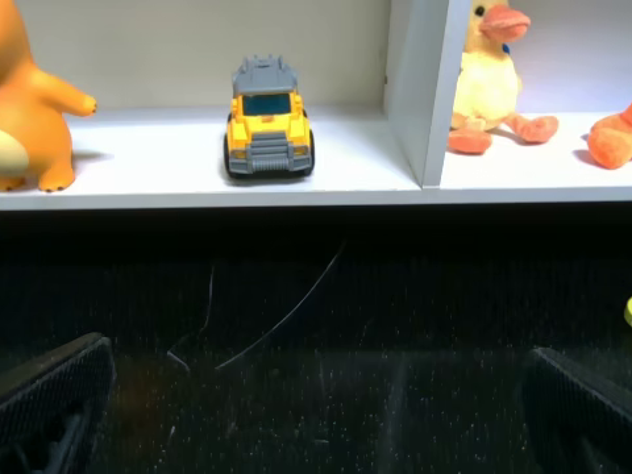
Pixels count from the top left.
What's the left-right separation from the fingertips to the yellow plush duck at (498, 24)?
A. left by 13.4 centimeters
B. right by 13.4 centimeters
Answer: B.
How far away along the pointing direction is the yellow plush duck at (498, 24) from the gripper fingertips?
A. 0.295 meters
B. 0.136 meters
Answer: A.
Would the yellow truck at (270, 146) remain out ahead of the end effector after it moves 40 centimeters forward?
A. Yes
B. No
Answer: B.
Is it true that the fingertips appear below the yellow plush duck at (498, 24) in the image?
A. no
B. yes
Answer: B.
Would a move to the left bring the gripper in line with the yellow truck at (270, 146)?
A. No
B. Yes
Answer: B.
